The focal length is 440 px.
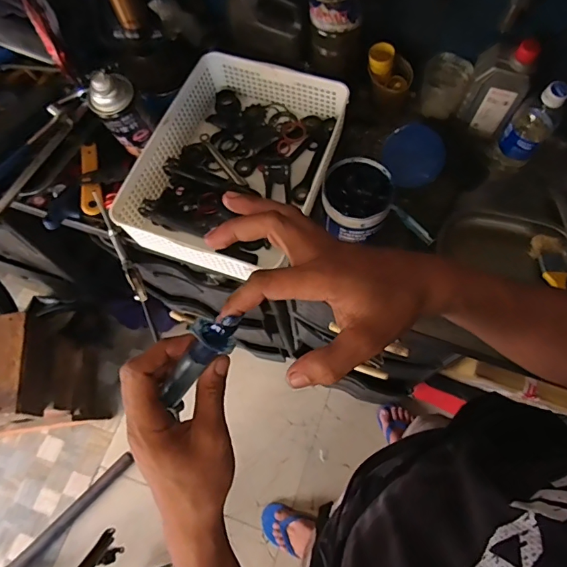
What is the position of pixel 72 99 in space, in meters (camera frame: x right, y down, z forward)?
(-0.320, -0.283, 0.700)

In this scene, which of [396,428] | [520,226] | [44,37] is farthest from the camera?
[396,428]

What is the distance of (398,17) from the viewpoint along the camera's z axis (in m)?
0.625

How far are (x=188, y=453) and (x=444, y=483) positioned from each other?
22.5 centimetres

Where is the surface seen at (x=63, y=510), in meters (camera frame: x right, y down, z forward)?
(-0.659, 0.688, 1.421)

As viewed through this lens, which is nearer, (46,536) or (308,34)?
(308,34)

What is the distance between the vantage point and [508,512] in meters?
0.265

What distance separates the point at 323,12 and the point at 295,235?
1.350 feet

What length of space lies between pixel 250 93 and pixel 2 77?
0.383 metres

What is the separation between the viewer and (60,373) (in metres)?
1.288

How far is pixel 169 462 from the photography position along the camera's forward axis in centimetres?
32.0

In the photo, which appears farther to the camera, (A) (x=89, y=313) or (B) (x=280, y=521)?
(A) (x=89, y=313)

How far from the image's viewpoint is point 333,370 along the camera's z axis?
29.3 centimetres

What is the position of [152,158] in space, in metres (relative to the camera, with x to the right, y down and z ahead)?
(-0.188, -0.182, 0.656)

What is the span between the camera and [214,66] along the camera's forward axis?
2.360ft

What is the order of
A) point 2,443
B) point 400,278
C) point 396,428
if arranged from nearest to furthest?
point 400,278 → point 396,428 → point 2,443

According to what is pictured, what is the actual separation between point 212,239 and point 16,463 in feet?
5.039

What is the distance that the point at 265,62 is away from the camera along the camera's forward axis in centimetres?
69.6

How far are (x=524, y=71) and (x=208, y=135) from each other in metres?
0.487

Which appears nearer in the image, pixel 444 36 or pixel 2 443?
pixel 444 36

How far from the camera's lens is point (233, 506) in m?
1.349

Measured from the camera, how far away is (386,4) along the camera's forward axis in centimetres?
61.3

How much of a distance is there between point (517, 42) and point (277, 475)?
1.258m
